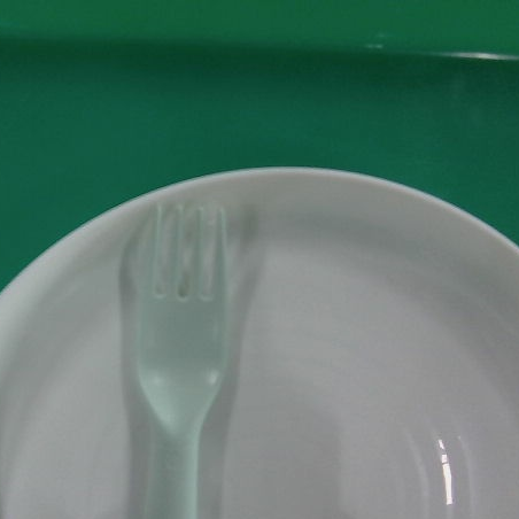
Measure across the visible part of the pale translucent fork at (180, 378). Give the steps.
Real size ~ 2.4 cm
Opposite edges: (137, 378), (223, 378)
Apparent size = 223 - 137 = 86 px
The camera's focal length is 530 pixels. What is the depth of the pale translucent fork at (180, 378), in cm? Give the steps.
Distance = focal length * real size / apparent size = 530 * 2.4 / 86 = 14.8 cm
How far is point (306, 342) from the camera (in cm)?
15.0
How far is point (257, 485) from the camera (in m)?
0.150
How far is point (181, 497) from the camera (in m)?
0.150
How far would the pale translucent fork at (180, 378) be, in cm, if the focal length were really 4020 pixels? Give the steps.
Distance = focal length * real size / apparent size = 4020 * 2.4 / 86 = 112.2 cm
